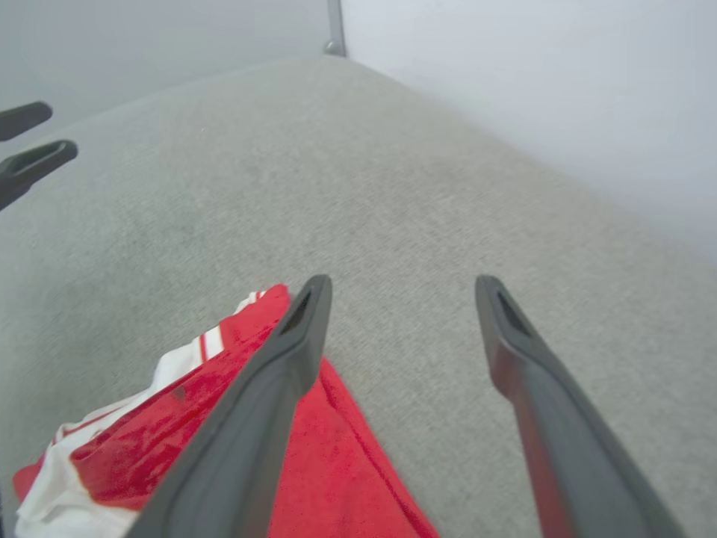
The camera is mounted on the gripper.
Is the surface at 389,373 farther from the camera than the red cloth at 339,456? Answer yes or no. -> Yes.
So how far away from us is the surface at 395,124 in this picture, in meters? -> About 0.426 meters.
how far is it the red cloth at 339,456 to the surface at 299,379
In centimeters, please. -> ~12.6 centimeters
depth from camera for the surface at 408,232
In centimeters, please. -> Somewhere near 29.9 centimeters.
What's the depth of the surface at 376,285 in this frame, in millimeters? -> Estimated at 266 millimeters.
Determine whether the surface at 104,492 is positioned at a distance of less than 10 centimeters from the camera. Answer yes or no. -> No.
